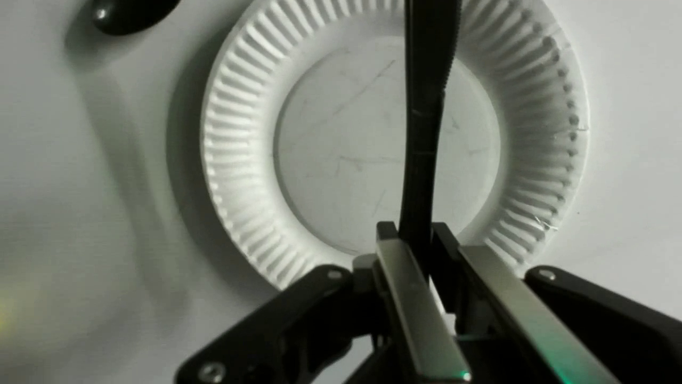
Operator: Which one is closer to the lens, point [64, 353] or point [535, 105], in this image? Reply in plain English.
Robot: Point [535, 105] is nearer.
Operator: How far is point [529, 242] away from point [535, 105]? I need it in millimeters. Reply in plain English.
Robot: It comes to 82mm.
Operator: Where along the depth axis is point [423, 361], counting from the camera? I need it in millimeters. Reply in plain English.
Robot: I'd estimate 74mm.
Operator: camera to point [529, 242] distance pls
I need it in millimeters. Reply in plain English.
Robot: Maybe 240mm.
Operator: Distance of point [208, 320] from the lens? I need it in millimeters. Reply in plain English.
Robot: I'd say 296mm.
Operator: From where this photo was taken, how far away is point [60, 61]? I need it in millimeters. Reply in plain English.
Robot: 245mm or so.
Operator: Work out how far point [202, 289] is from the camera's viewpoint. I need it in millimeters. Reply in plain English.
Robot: I'd say 288mm.
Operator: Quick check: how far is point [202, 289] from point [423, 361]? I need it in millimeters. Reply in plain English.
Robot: They're about 247mm apart.
